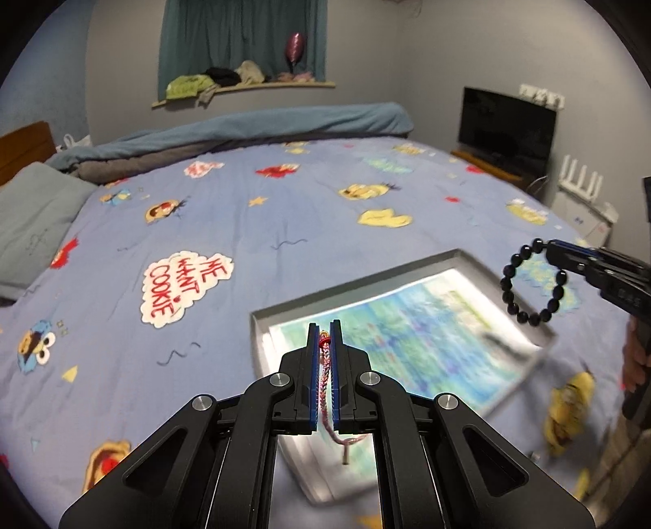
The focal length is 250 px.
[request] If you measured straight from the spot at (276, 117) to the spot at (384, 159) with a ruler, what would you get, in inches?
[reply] I get 21.8 in.
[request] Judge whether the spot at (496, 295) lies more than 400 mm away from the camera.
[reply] no
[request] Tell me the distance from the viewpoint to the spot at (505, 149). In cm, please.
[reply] The spot at (505, 149) sits about 111.6 cm away.
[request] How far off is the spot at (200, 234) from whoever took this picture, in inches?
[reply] Roughly 16.6 in from the viewpoint.
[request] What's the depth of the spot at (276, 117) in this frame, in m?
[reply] Looks like 0.967 m.
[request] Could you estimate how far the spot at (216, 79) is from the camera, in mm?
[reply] It's roughly 1525 mm from the lens.
